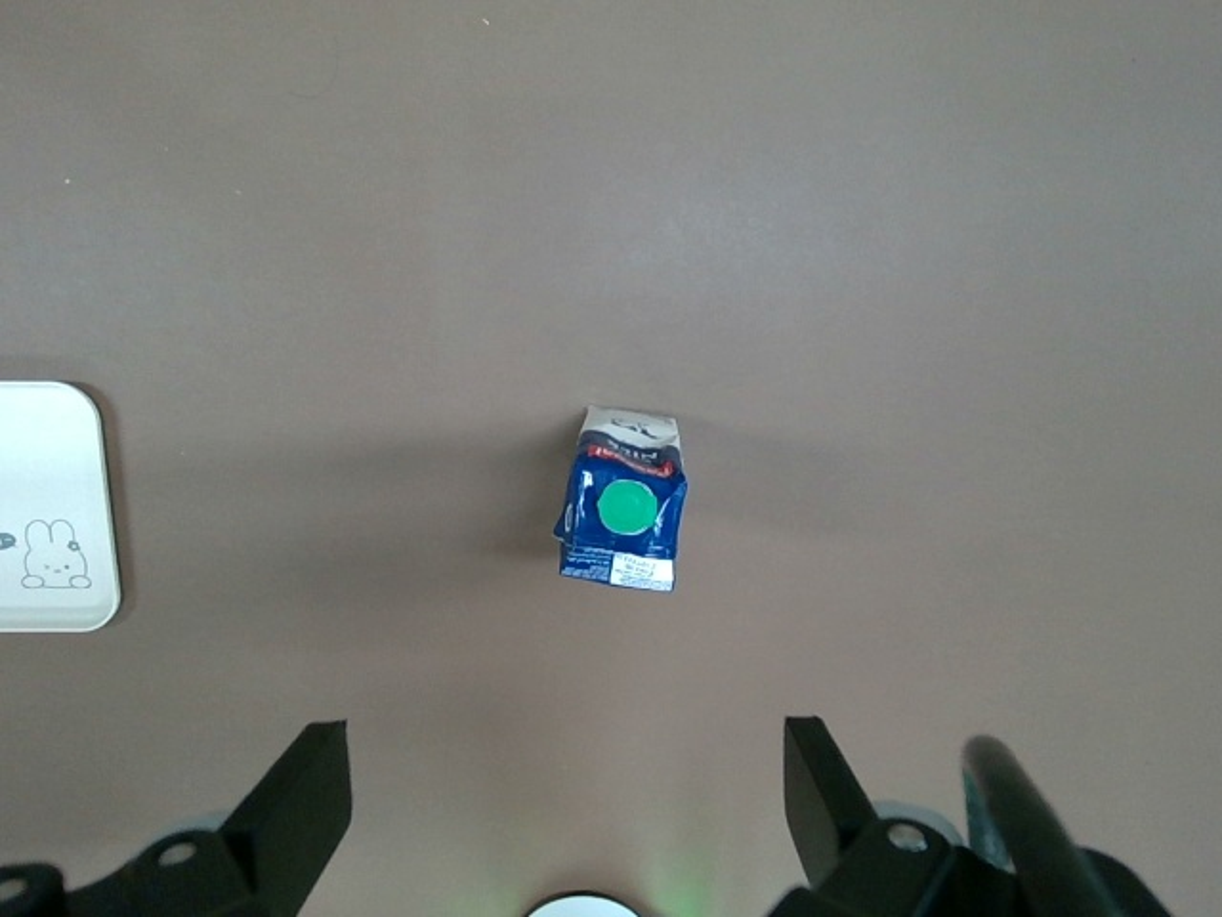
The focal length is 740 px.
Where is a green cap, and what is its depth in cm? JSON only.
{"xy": [625, 505], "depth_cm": 43.3}
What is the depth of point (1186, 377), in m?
0.628
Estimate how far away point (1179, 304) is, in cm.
61.7
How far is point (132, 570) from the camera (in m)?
0.650
